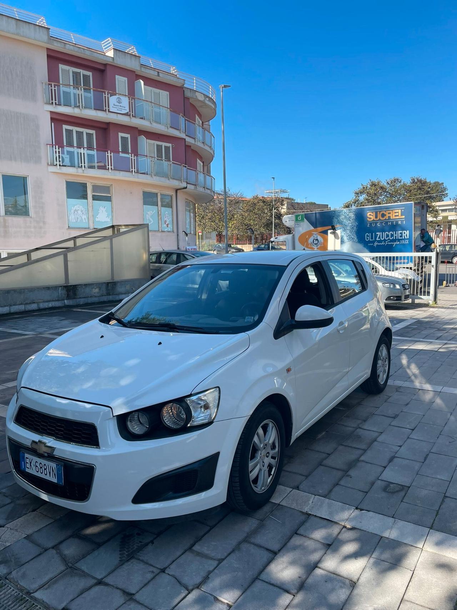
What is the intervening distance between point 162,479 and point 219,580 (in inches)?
23.2

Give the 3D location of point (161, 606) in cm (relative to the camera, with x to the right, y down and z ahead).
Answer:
(-32, 146, 224)

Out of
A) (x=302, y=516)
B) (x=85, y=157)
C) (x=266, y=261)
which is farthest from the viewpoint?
(x=85, y=157)

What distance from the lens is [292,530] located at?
2801 mm

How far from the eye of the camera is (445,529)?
279cm

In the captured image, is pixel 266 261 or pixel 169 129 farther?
pixel 169 129

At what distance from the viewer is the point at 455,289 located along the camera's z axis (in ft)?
55.3

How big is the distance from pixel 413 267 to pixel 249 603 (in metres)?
12.3

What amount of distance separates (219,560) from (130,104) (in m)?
24.7

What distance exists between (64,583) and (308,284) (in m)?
2.77

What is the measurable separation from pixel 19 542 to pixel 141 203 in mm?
23585

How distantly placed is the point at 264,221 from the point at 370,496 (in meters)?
55.6

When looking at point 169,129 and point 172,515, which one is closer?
point 172,515

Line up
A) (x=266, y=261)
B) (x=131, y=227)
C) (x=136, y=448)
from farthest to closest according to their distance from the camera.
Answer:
1. (x=131, y=227)
2. (x=266, y=261)
3. (x=136, y=448)

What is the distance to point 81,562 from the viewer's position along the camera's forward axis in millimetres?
2555

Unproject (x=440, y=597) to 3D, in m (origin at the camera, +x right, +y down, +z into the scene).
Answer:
(1.04, 1.43, 2.27)

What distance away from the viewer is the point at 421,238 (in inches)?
701

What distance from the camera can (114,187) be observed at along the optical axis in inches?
938

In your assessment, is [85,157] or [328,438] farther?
[85,157]

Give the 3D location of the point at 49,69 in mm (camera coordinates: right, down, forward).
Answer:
(-8416, -11054, 21672)

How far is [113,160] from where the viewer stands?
2294 cm

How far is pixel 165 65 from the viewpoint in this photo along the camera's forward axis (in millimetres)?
26266

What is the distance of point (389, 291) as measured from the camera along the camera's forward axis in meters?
12.4
